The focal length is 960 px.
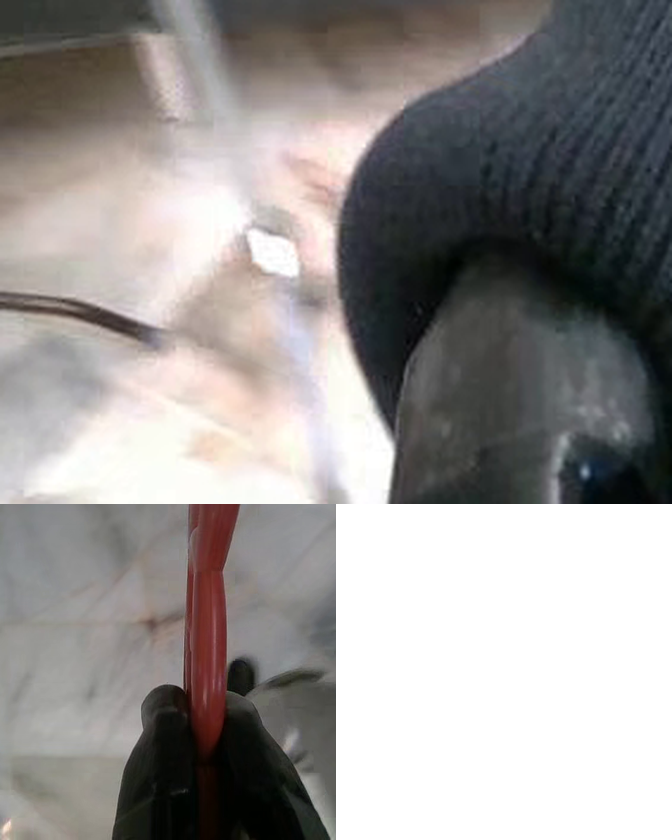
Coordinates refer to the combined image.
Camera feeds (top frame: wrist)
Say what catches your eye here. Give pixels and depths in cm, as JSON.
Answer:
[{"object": "dark knit garment", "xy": [635, 86], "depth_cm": 6.6}]

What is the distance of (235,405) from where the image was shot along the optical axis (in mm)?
1209

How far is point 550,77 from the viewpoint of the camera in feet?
0.224

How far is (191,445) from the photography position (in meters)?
1.177

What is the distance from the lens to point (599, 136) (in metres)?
0.063

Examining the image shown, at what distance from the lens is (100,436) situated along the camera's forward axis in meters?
1.211

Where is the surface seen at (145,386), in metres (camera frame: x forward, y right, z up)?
(1.259, -0.229, -0.161)

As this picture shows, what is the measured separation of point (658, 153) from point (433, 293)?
0.067 ft

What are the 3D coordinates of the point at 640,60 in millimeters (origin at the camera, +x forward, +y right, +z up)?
(67, 22, 14)

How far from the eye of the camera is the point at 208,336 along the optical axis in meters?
1.308

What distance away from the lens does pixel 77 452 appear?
1.200 metres

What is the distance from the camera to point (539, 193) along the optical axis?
6.3 cm
